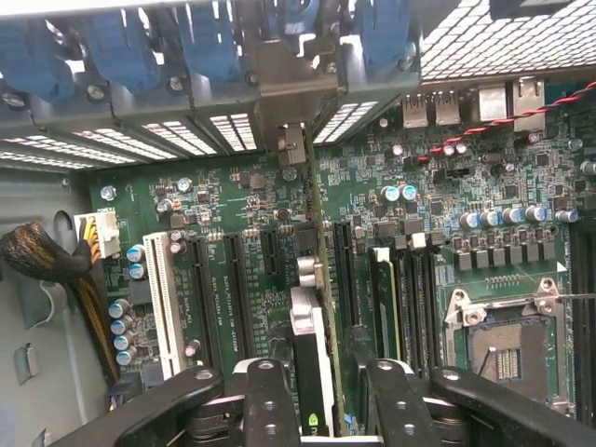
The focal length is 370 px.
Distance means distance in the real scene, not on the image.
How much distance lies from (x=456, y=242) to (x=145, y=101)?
185 mm

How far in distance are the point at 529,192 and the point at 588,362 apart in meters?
0.114

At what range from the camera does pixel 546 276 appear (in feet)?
0.729

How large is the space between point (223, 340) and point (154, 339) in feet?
0.131

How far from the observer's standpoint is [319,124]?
0.468 ft

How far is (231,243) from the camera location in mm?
202

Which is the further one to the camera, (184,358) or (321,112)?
(184,358)

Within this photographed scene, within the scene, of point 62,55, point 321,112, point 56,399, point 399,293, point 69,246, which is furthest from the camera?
point 399,293

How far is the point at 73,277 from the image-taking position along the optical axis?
0.491 ft

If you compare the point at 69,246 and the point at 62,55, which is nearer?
the point at 62,55

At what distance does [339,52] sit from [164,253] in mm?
141

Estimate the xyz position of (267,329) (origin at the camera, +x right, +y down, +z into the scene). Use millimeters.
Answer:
(-17, 59, 214)

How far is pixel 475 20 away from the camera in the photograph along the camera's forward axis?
110mm

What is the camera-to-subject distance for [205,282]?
0.204 metres

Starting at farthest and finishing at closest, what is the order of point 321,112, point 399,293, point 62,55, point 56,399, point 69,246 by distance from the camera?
point 399,293
point 69,246
point 56,399
point 321,112
point 62,55

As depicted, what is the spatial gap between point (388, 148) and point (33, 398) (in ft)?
0.679

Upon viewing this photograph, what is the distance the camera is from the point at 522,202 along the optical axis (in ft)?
0.714

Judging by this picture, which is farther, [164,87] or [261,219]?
[261,219]

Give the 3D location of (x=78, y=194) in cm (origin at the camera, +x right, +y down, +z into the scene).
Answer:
(-12.1, -1.9, 20.1)

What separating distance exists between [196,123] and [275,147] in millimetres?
77

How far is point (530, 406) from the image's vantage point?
8.5 cm

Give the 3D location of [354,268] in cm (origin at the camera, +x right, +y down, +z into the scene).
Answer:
(3.3, 2.3, 20.9)

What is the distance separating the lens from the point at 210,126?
0.122 m
